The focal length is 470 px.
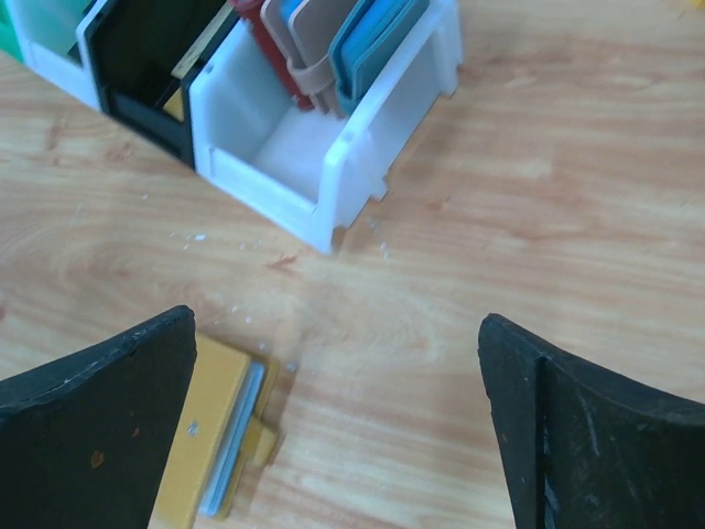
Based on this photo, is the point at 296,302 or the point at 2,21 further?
the point at 2,21

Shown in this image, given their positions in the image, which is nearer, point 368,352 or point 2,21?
point 368,352

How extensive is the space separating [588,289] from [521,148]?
99mm

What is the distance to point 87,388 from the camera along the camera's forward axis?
0.296 feet

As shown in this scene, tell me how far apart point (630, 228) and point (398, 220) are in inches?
5.42

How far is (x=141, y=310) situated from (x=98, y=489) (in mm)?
282

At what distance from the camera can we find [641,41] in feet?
0.985

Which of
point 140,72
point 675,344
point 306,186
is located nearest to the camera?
point 675,344

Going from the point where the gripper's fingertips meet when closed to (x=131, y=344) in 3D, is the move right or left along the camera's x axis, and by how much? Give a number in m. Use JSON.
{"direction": "left", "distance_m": 0.046}

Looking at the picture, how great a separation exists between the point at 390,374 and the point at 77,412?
217 mm

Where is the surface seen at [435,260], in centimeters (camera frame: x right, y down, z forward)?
(5.3, -0.3, 29.9)

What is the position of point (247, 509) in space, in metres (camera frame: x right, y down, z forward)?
(-0.065, 0.151, 0.290)

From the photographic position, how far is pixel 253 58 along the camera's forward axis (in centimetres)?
31.3

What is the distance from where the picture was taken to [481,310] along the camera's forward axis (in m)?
0.282

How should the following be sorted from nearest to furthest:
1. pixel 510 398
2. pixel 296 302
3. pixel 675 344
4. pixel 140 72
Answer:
1. pixel 510 398
2. pixel 675 344
3. pixel 296 302
4. pixel 140 72

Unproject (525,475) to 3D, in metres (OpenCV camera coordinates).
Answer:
(0.039, 0.048, 0.106)

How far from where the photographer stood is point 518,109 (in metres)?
0.312

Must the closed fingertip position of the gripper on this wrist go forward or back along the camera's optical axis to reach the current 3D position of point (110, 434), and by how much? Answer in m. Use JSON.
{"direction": "back", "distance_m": 0.051}

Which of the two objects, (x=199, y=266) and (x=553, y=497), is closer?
(x=553, y=497)

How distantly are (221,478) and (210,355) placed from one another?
7.2 cm

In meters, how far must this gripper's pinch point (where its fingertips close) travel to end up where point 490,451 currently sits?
0.162

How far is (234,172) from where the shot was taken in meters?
0.312

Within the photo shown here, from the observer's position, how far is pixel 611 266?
10.55 inches

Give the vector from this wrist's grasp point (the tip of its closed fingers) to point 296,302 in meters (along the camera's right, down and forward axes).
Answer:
(-0.032, 0.008, 0.169)

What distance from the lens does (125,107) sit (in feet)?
1.187

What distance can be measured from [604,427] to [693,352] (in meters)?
0.223

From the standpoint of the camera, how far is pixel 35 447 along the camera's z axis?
7.6cm
